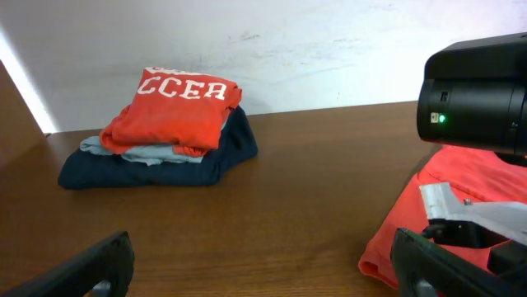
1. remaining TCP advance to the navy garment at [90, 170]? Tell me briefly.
28.2 centimetres.
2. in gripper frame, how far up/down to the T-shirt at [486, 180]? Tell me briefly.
Move 12.2 centimetres down.
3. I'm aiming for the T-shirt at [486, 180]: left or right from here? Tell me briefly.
That's right.
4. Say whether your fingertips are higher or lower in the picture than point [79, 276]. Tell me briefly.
In the picture, the fingertips appear higher than point [79, 276].
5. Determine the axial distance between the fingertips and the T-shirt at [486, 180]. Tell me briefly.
Looks like 23.0 centimetres.
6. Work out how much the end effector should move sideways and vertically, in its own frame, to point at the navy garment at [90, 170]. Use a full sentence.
The gripper should go 26.8 centimetres to the left and 13.8 centimetres down.
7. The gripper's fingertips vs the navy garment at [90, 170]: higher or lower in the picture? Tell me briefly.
In the picture, the gripper's fingertips appear lower than the navy garment at [90, 170].
